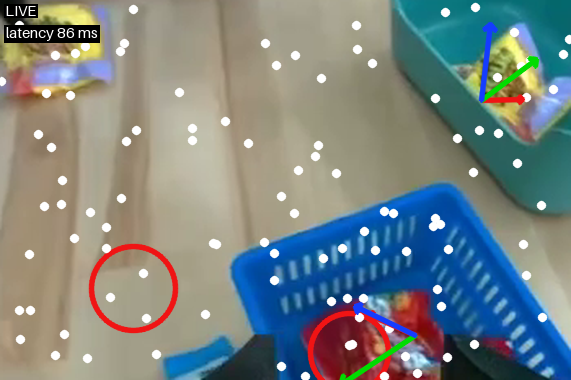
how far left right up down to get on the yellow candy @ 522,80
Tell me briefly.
Shift it 4.5 inches right and 2.0 inches up.
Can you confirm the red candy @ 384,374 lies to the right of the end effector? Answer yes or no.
Yes.
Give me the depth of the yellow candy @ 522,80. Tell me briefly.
It's roughly 13.1 inches from the lens.
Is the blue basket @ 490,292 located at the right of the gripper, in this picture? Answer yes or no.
Yes.
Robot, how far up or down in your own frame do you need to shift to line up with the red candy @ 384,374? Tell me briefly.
You need 2.7 inches down.
